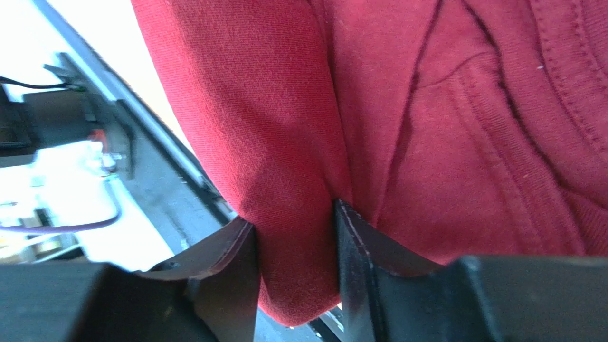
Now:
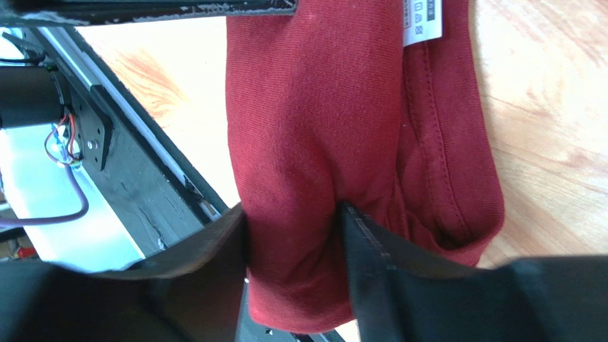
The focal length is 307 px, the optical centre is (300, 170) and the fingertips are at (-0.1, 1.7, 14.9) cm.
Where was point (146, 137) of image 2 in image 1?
[164, 143]
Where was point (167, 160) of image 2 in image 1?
[183, 163]
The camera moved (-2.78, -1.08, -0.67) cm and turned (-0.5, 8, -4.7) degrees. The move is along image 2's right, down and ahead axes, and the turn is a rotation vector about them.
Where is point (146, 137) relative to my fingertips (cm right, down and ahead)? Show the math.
Same point in image 1: (164, 143)
Lens distortion: small
With the camera's turn undone = (164, 143) rotated by (0.5, -8, 4.7) degrees = (112, 124)
Shift in x = 112 − 146 = -34 px
Pixels from centre = 112 − 300 = -188 px
Depth = (focal length × move right − pixels from centre × move ahead) / shift = (307 × (-2.78) − (-188) × (-0.67)) / (-34) = (-853.46 − 125.96) / (-34) = -979.42 / (-34) = 28.8 cm
Right of the camera = (x − centre x) × depth / focal length = (146 − 300) × 28.8 / 307 = -14.4 cm
Down from the camera = (y − centre y) × depth / focal length = (137 − 170) × 28.8 / 307 = -3.1 cm
From the fingertips = (right, down, depth) − fingertips = (-14.4, -3.1, 28.8) − (-0.1, 1.7, 14.9) = (-14.3, -4.8, 13.9) cm
Would the fingertips close on that exact spot? no
